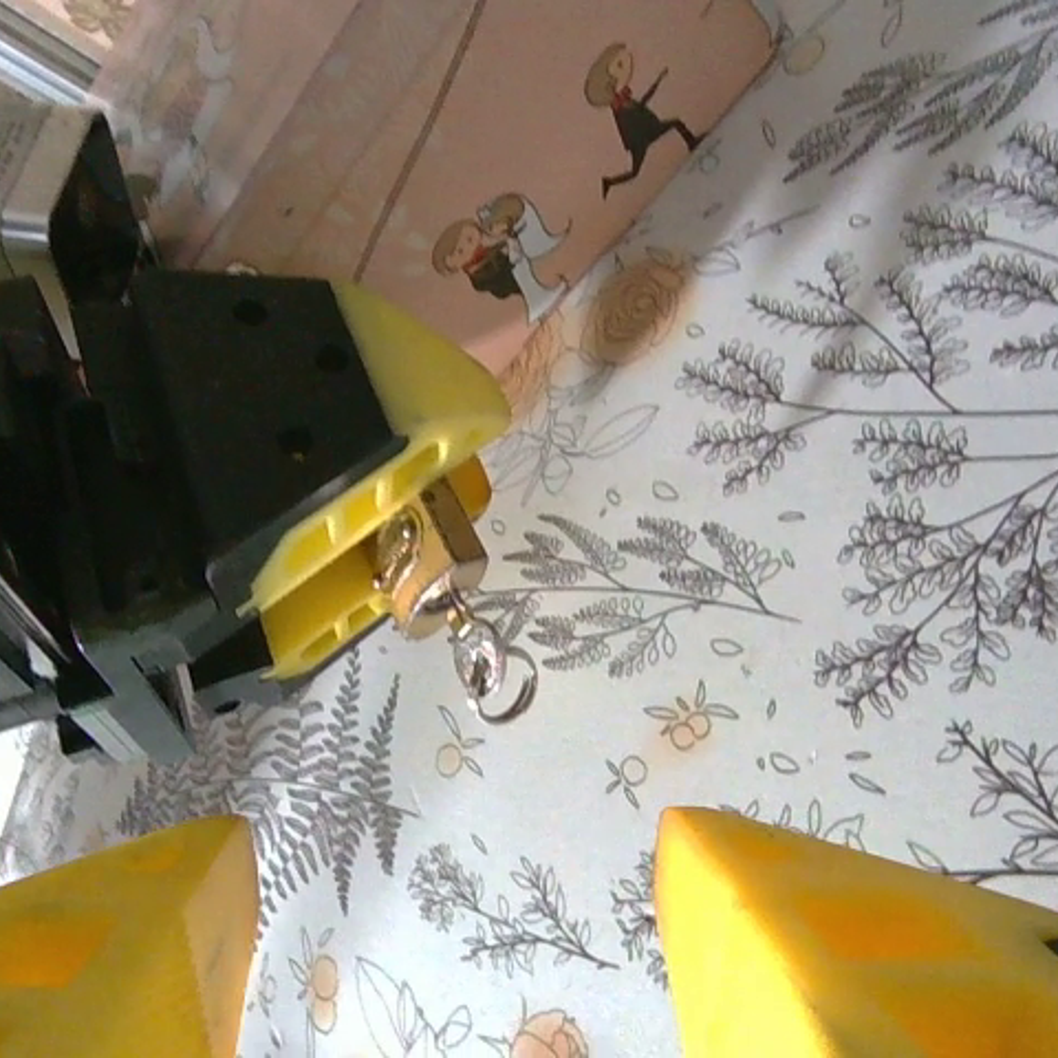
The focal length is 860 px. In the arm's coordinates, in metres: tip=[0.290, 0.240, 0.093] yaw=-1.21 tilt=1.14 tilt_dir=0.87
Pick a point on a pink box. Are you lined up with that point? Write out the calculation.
Pink box: at (461, 113)
Going straight down, the gripper lands at: (798, 887)
Gap right in the picture ~ -0.009 m
Gap up in the picture ~ 0.143 m
Picture right, in the arm's axes = (cos(yaw), sin(yaw)) = (cos(-1.21), sin(-1.21)) = (0.353, -0.936)
Picture up, in the arm's axes = (-sin(yaw), cos(yaw)) = (0.936, 0.353)
Move = gap right * picture right + gap up * picture up = -0.009 * (0.353, -0.936) + 0.143 * (0.936, 0.353) = (0.131, 0.059) m
Goal = tip + move = (0.290, 0.240) + (0.131, 0.059) = (0.421, 0.299) m
Distance to move = sqrt(0.131**2 + 0.059**2) = 0.144 m
Lined up (within 0.02 m)? 0.144 >= 0.02, so no
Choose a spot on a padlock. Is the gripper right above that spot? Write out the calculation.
Padlock: at (439, 565)
Going straight down, the gripper lands at: (798, 887)
Gap right in the picture ~ -0.033 m
Gap up in the picture ~ 0.055 m
Picture right, in the arm's axes = (cos(yaw), sin(yaw)) = (cos(-1.21), sin(-1.21)) = (0.353, -0.936)
Picture up, in the arm's axes = (-sin(yaw), cos(yaw)) = (0.936, 0.353)
Move = gap right * picture right + gap up * picture up = -0.033 * (0.353, -0.936) + 0.055 * (0.936, 0.353) = (0.040, 0.050) m
Goal = tip + move = (0.290, 0.240) + (0.040, 0.050) = (0.330, 0.290) m
Distance to move = sqrt(0.040**2 + 0.050**2) = 0.064 m
Lined up (within 0.02 m)? 0.064 >= 0.02, so no
